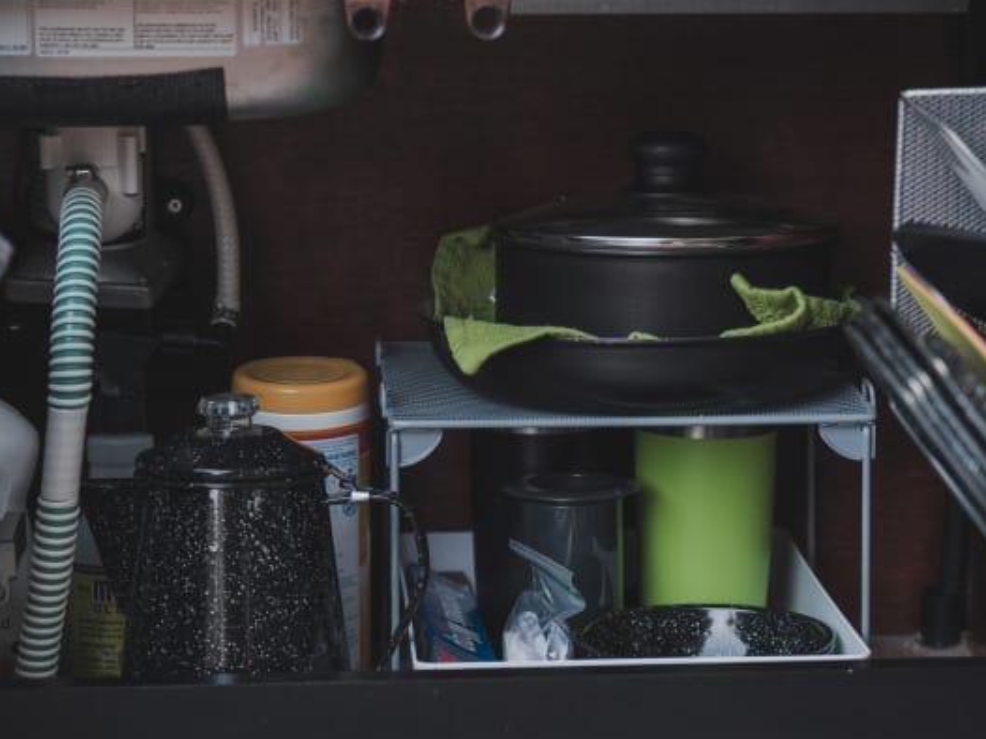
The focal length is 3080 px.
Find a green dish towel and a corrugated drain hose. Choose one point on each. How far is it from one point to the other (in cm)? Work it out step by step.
Green dish towel: pixel (493, 338), depth ≈ 216.2 cm
Corrugated drain hose: pixel (64, 424), depth ≈ 208.3 cm
Offset across the image ≈ 29.8 cm
Depth offset = 216.2 − 208.3 = 7.9 cm
Straight-line distance = √(offset across the image² + depth offset²) = √(29.8² + 7.9²) = 30.8 cm
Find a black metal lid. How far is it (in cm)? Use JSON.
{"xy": [660, 212], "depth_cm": 218.6}
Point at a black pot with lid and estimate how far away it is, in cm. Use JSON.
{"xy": [655, 254], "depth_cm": 212.9}
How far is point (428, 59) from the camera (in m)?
2.407
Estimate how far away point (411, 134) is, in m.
2.425
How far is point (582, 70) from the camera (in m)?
2.425
